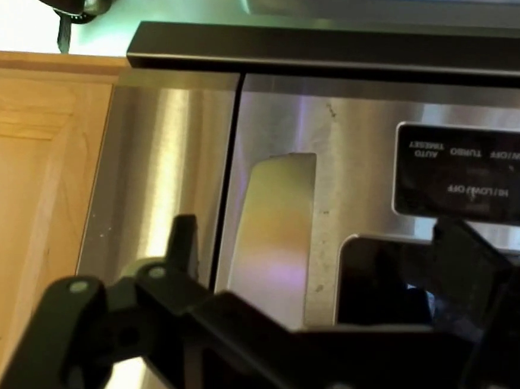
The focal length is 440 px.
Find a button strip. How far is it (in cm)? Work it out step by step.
Pixel: (494, 173)
Endpoints: (501, 224), (509, 130)
Size in the image = sqrt((509 - 501)**2 + (224 - 130)**2) = 94 px
True size ~ 4.8 cm
Distance = focal length * true size / size in the image = 440 * 4.8 / 94 = 22.5 cm
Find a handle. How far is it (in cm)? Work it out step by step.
Pixel: (275, 235)
Endpoints: (236, 234), (310, 241)
Size in the image = sqrt((310 - 236)**2 + (241 - 234)**2) = 74 px
True size ~ 3.4 cm
Distance = focal length * true size / size in the image = 440 * 3.4 / 74 = 20.2 cm
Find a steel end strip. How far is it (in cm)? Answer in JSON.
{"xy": [149, 176], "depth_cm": 24.0}
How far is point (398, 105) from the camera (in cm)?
22.6
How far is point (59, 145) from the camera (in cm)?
33.8
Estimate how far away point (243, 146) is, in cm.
23.2
